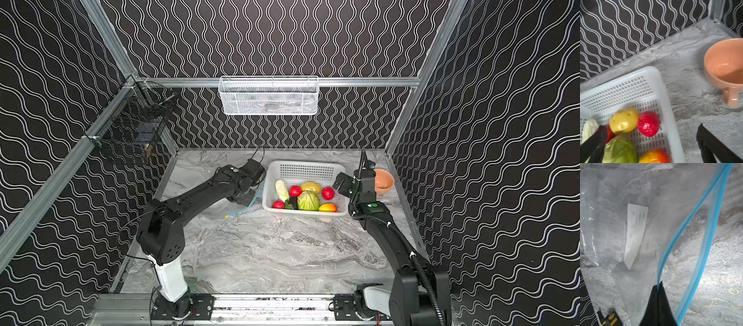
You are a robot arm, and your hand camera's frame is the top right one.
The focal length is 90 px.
**Question:** Distance of the empty peach-coloured cup located at <738, 78> from the lens?
A) 23.7 cm
B) 33.6 cm
C) 16.7 cm
**Answer:** A) 23.7 cm

**Question:** The gripper must shift which way to line up with the empty peach-coloured cup located at <738, 78>, left or right?
A) right
B) left
**Answer:** A) right

